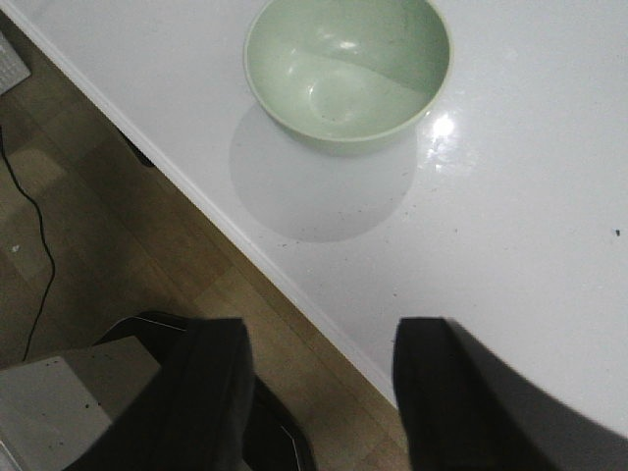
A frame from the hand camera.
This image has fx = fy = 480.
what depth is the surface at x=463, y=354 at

The camera is 9.4 cm from the surface at x=463, y=354.

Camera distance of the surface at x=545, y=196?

It's about 33.4 cm away.

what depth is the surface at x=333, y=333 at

I'd say 31.1 cm.

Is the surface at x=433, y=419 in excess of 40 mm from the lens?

yes

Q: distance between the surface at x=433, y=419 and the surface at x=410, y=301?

Looks like 23.6 cm.

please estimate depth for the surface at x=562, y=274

Approximately 31.5 cm.

